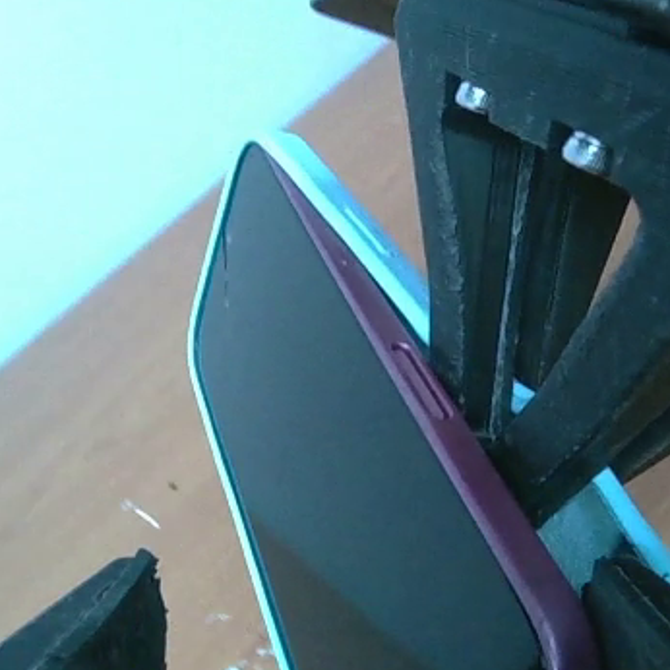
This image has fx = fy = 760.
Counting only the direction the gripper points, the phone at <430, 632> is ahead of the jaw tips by eight millimetres.
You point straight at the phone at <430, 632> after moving eight millimetres to the right and twelve millimetres down.
